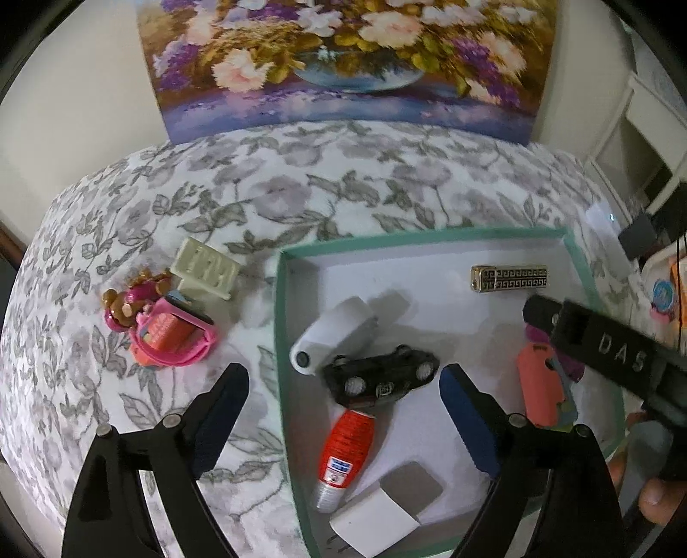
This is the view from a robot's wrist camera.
**Question:** What's the depth to pixel 378,122? Measure in m. Digits only.
**Answer:** 0.307

**Question:** At what distance from the camera does pixel 196,126 appear? Measure in m. Digits only.
**Answer:** 0.297

**Question:** Between pixel 383,374 and pixel 334,262, which is nearer the lens?
**Answer:** pixel 383,374

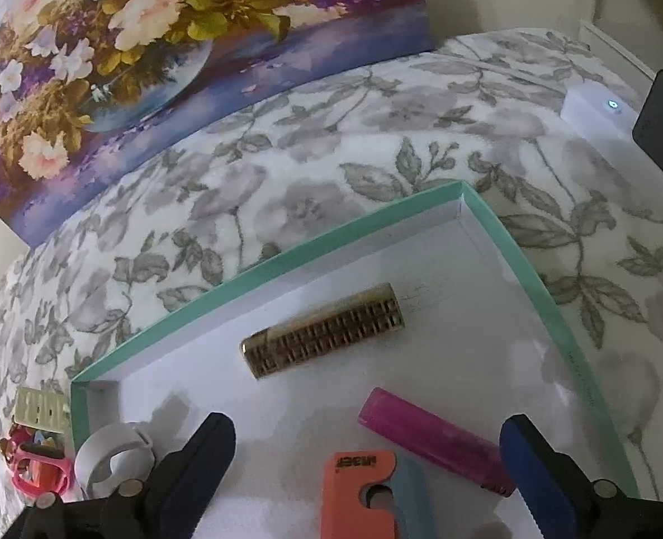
**Question:** What's the depth to pixel 89,337? Measure in m. Digits only.
**Answer:** 0.239

**Question:** At what distance from the camera does pixel 637,439 appear? Measure in m. Digits only.
**Answer:** 0.104

**Question:** Between pixel 377,67 and pixel 517,146, which is nearer the lens?
**Answer:** pixel 517,146

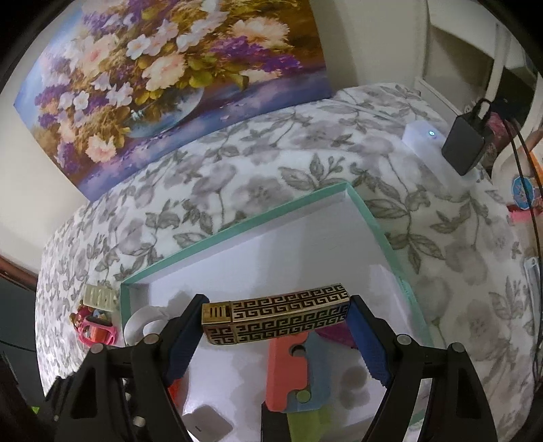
**Question:** What's the depth to pixel 271,285? Measure in m. Digits only.
**Answer:** 0.193

**Question:** At what distance from the camera does pixel 324,99 appear? Measure in m. Digits only.
**Answer:** 0.292

**Question:** Between pixel 361,367 and pixel 191,297, which is nearer the lens?
**Answer:** pixel 361,367

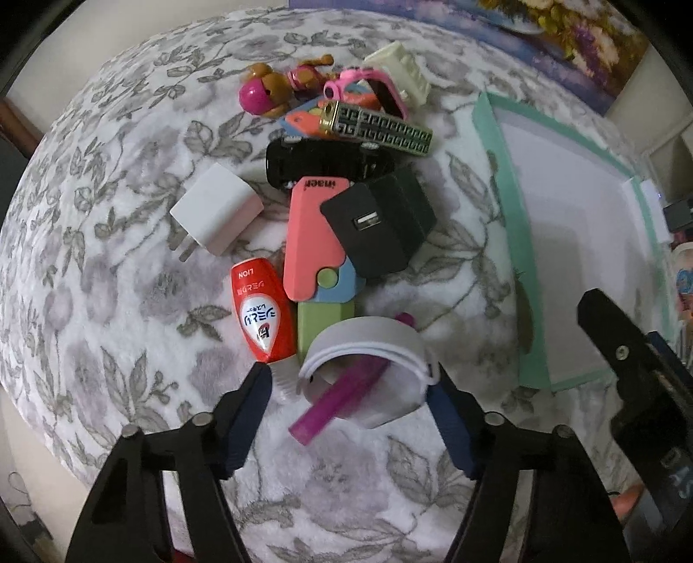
**Question:** What's the depth to pixel 244,312? Measure in m. Digits only.
**Answer:** 0.122

**Question:** At what distance from the camera does pixel 303,275 appear? Measure in m. Digits only.
**Answer:** 0.127

